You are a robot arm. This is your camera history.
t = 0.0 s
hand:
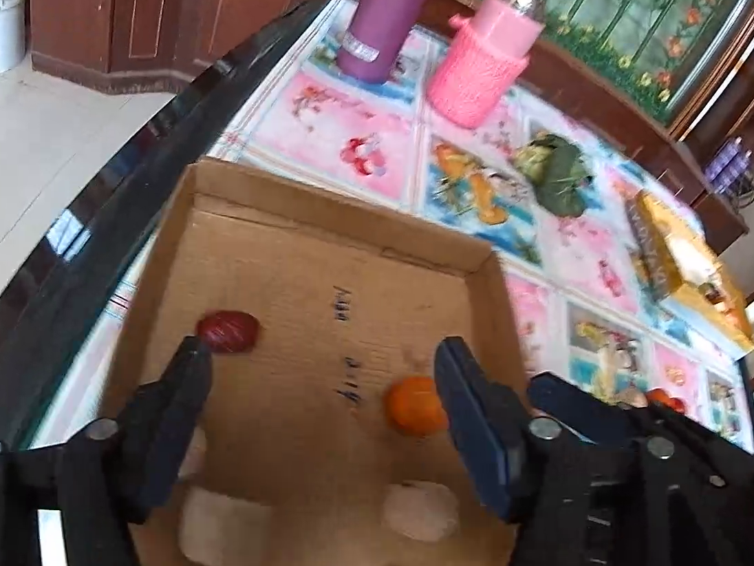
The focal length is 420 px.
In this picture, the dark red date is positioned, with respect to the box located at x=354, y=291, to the left.
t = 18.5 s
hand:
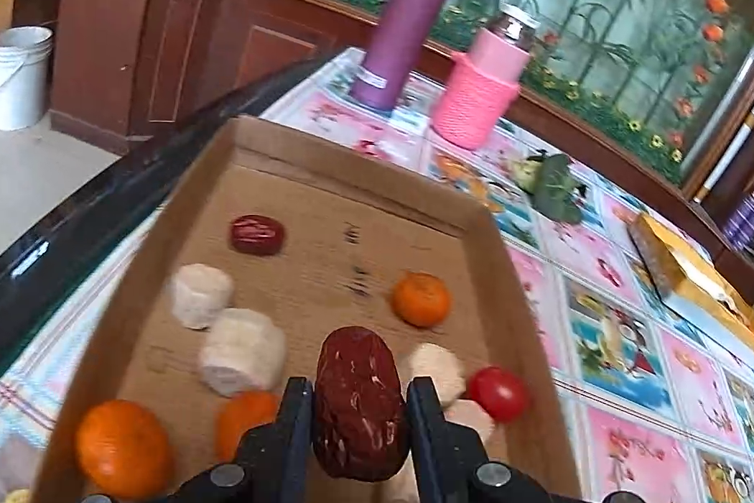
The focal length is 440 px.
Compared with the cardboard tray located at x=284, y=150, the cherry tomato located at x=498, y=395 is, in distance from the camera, closer.
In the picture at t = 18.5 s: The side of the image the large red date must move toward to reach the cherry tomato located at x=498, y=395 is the right.
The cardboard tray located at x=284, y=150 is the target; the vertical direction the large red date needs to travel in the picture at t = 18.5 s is up.
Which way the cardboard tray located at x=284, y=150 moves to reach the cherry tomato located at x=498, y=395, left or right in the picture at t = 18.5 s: right.
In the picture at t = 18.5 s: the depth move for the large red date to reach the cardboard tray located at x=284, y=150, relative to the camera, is farther
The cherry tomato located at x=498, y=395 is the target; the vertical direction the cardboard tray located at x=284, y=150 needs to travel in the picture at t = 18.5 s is down.
